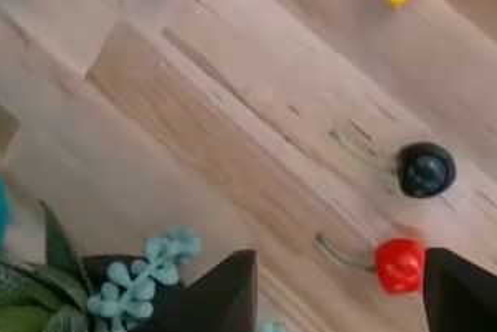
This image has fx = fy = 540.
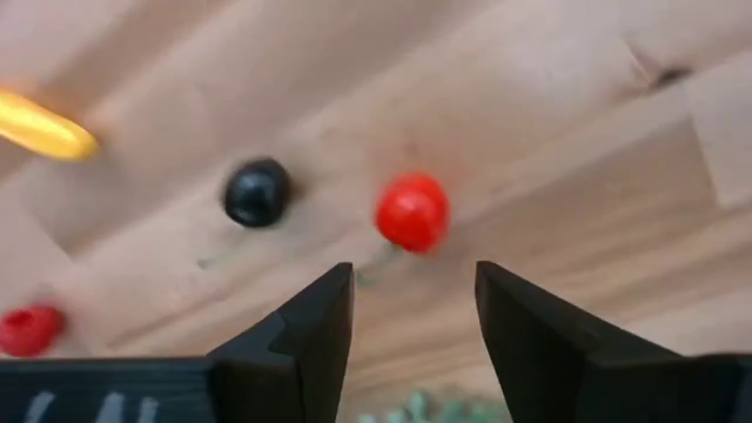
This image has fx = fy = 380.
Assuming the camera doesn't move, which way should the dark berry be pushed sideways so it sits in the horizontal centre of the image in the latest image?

right

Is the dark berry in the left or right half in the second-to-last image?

right

